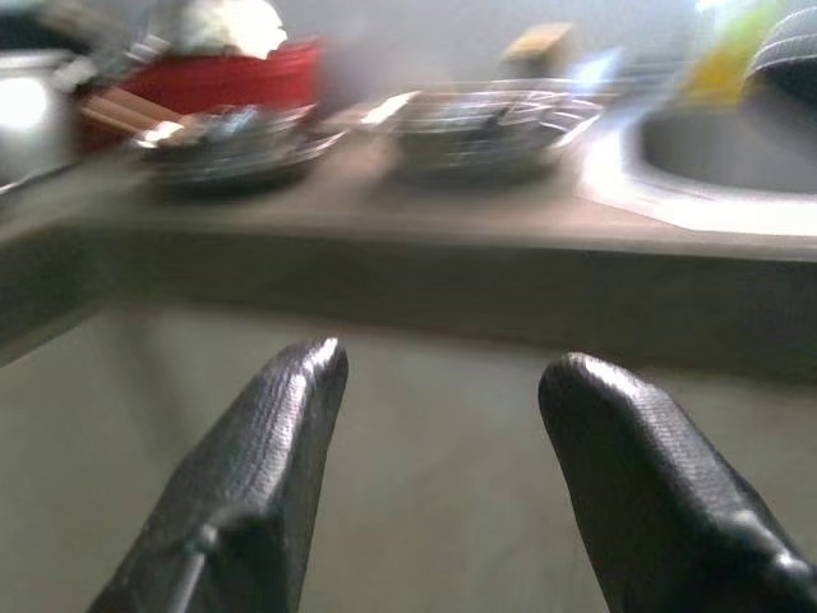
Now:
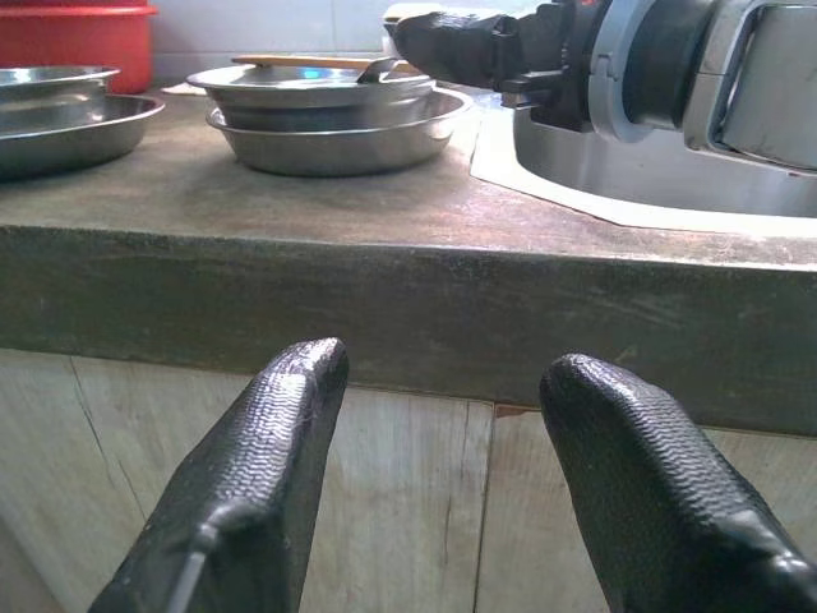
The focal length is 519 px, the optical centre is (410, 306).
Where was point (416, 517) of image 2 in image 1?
[526, 466]
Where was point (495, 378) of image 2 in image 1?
[591, 343]
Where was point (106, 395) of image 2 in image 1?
hidden
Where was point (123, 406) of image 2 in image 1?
hidden
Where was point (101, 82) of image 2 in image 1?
[294, 123]
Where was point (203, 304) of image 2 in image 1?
[373, 283]
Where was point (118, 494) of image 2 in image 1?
hidden
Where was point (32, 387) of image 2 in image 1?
[243, 346]
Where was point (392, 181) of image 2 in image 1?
[513, 191]
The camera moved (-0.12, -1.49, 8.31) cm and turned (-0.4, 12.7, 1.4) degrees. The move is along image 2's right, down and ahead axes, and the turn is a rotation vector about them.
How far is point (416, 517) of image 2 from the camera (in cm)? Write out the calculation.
Match in image 1: (526, 466)
Lens distortion: small
Corrected for the turn = (526, 466) rotated by (0.4, -12.7, -1.4) degrees = (413, 457)
Disparity in y = 457 - 517 = -60 px
Pixels from centre = 457 - 306 = 151 px
Depth = (focal length * move down - pixels from centre * move ahead) / disparity = (519 * (-1.49) - 151 * 8.31) / (-60) = (-773.31 - 1254.81) / (-60) = -2028.12 / (-60) = 33.8 cm
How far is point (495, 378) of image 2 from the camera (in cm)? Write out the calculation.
Match in image 1: (591, 343)
Lens distortion: small
Corrected for the turn = (591, 343) rotated by (0.4, -12.7, -1.4) degrees = (470, 335)
Disparity in y = 335 - 378 = -43 px
Pixels from centre = 335 - 306 = 29 px
Depth = (focal length * move down - pixels from centre * move ahead) / disparity = (519 * (-1.49) - 29 * 8.31) / (-43) = (-773.31 - 240.99) / (-43) = -1014.3 / (-43) = 23.6 cm
